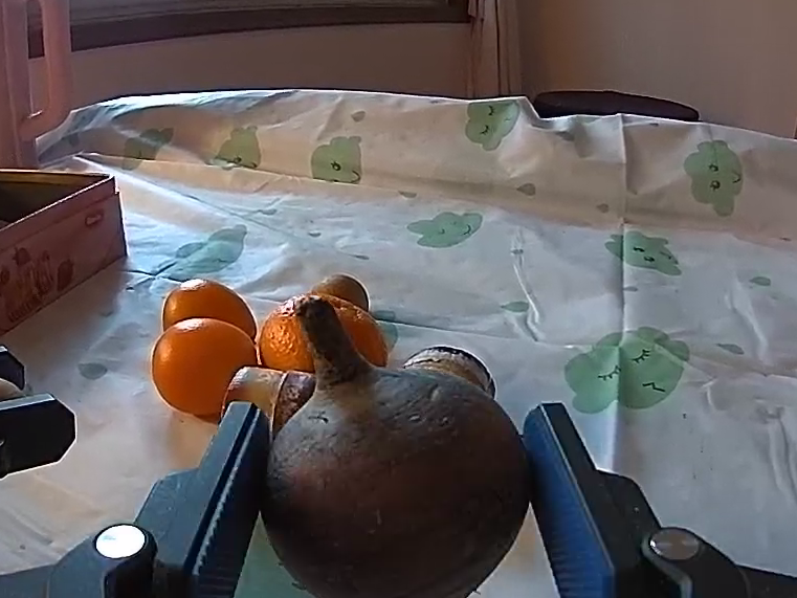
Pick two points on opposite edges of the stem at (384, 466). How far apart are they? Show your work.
Physical size ≈ 4.4 cm
Endpoints: (270, 446), (530, 493)
Size in the image = sqrt((530 - 270)^2 + (493 - 446)^2) = 264 px
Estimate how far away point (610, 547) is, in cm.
7.5
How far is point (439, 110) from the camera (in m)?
0.502
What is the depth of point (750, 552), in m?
0.148
